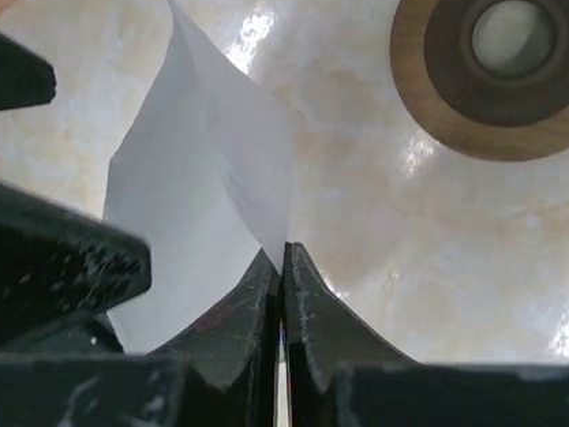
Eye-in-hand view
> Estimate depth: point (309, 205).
That's 0.266 m.
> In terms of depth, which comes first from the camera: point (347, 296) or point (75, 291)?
It's point (75, 291).
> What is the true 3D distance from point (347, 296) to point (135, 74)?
Around 0.163 m, point to point.
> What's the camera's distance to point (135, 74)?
Estimated at 0.288 m.
